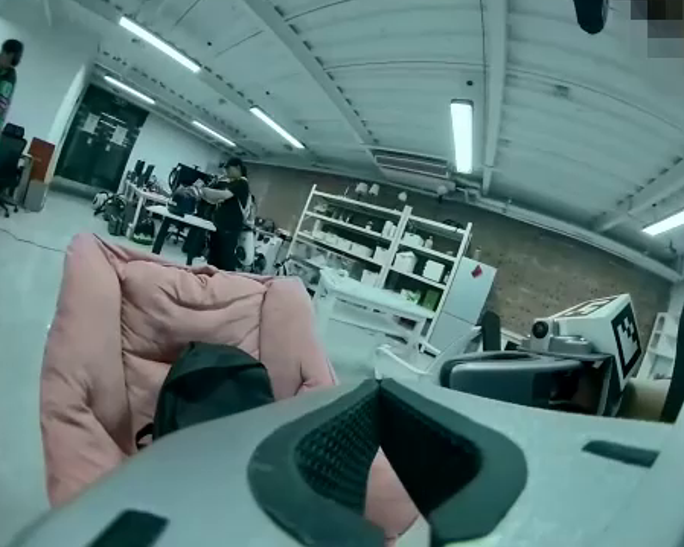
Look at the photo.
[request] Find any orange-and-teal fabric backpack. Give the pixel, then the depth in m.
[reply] I'd need a view that shows the orange-and-teal fabric backpack, and this one doesn't.
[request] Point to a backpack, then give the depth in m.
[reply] (204, 381), 0.40m
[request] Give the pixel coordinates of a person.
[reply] (227, 209)
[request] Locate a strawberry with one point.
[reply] I don't see a strawberry.
